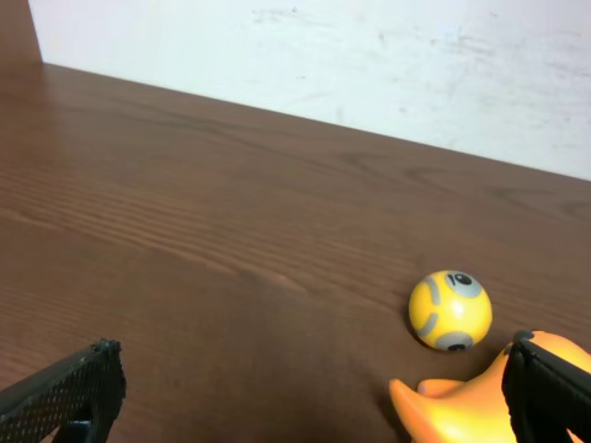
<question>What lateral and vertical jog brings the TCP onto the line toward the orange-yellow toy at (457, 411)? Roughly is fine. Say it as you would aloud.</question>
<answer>right: eight centimetres, down: ten centimetres</answer>
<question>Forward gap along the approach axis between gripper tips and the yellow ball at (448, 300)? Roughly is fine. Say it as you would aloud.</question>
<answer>fifteen centimetres</answer>
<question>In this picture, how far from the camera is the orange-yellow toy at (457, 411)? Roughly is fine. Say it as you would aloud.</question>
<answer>twenty centimetres</answer>
